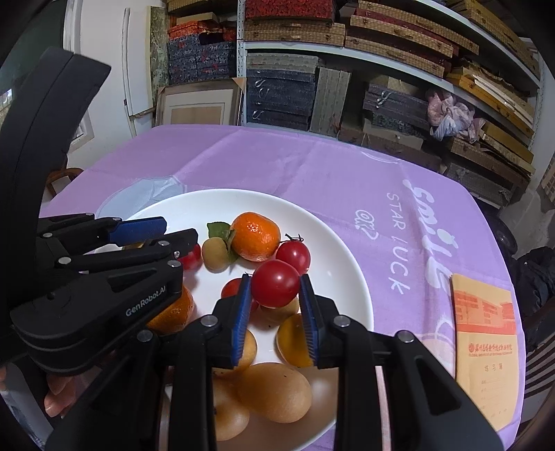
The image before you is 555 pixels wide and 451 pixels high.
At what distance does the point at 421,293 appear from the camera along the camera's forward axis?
0.599ft

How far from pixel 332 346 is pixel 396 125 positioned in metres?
1.177

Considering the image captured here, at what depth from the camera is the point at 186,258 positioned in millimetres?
174

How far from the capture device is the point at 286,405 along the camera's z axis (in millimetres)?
85

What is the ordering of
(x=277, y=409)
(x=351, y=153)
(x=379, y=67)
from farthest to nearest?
(x=379, y=67)
(x=351, y=153)
(x=277, y=409)

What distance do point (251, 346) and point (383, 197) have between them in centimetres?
29.4

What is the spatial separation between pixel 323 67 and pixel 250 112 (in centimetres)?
50.6

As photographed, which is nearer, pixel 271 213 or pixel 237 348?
pixel 237 348

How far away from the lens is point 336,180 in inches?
12.96

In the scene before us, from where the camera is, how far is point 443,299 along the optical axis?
0.171 metres

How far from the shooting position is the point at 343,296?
6.30 inches

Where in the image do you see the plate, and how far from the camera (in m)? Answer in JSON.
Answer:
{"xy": [344, 252], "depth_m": 0.176}

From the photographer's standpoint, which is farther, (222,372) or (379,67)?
(379,67)

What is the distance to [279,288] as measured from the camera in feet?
0.342

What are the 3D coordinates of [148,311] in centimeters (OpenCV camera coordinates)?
(-5.0, 3.3, 7.0)

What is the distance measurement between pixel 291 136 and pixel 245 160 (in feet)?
0.526

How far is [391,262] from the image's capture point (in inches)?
8.41

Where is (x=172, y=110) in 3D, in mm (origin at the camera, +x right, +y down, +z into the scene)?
(-657, -769, 1112)

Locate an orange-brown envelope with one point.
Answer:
(486,343)
